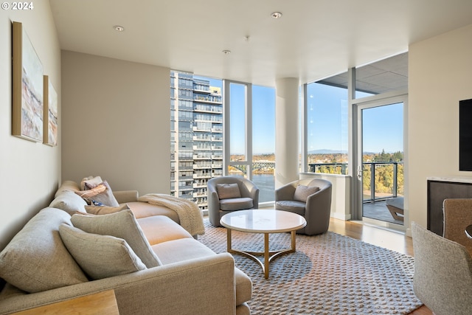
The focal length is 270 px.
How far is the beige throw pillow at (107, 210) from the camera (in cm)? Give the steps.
Edges: (85, 210), (130, 209)
True size ≈ 36.0 cm
Apparent size = √((130 - 85)² + (210 - 209)²) = 45 px
Depth = focal length × true size / apparent size = 270 × 36.0 / 45 = 216.0 cm
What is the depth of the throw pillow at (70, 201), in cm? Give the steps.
Edges: (54, 199), (86, 213)
True size ≈ 26.6 cm
Apparent size = √((86 - 54)² + (213 - 199)²) = 35 px
Depth = focal length × true size / apparent size = 270 × 26.6 / 35 = 205.2 cm
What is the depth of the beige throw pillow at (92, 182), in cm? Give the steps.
Edges: (80, 185), (102, 180)
True size ≈ 28.9 cm
Apparent size = √((102 - 80)² + (185 - 180)²) = 23 px
Depth = focal length × true size / apparent size = 270 × 28.9 / 23 = 339.3 cm
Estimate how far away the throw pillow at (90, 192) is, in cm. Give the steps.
Edges: (78, 195), (106, 186)
True size ≈ 33.1 cm
Apparent size = √((106 - 78)² + (195 - 186)²) = 29 px
Depth = focal length × true size / apparent size = 270 × 33.1 / 29 = 308.2 cm
